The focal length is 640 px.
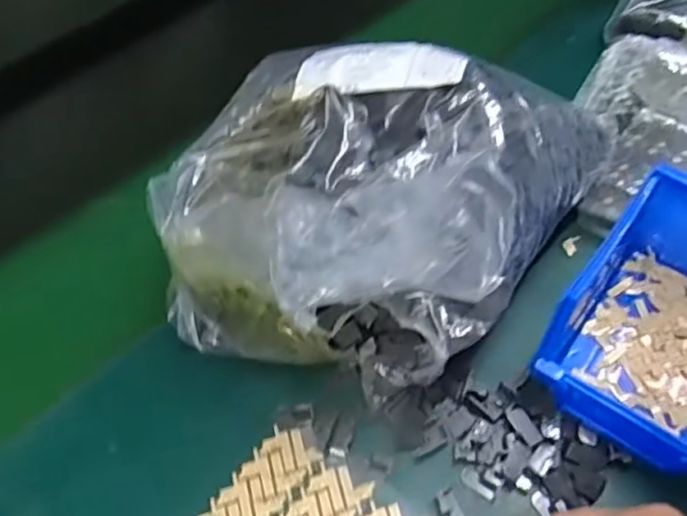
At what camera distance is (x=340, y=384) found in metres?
0.36

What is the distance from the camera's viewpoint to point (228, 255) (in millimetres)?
323

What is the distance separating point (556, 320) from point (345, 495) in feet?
0.47

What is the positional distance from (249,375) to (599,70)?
0.37m

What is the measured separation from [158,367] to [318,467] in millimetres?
113

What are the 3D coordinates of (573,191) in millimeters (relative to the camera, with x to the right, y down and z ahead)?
(140, -40, 388)

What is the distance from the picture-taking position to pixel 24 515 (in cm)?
34.5

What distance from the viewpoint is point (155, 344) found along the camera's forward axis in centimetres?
38.9

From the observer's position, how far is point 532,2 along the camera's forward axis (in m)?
0.57

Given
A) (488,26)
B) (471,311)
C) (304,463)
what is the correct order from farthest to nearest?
1. (488,26)
2. (304,463)
3. (471,311)

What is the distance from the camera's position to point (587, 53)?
533 millimetres

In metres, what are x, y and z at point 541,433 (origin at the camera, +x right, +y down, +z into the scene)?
(0.106, 0.094, 0.343)

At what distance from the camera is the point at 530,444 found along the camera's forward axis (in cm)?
33.9

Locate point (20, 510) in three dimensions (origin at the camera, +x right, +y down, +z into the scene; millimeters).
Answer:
(-172, 135, 346)

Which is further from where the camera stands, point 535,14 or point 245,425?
point 535,14

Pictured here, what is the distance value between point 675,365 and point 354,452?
19.2 centimetres

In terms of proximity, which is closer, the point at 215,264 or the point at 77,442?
the point at 215,264

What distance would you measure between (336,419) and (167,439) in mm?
98

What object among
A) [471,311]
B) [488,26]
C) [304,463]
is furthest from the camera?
[488,26]

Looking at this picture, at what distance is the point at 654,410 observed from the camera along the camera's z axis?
354mm

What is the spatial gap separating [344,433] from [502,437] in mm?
86

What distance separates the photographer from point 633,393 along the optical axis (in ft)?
1.18
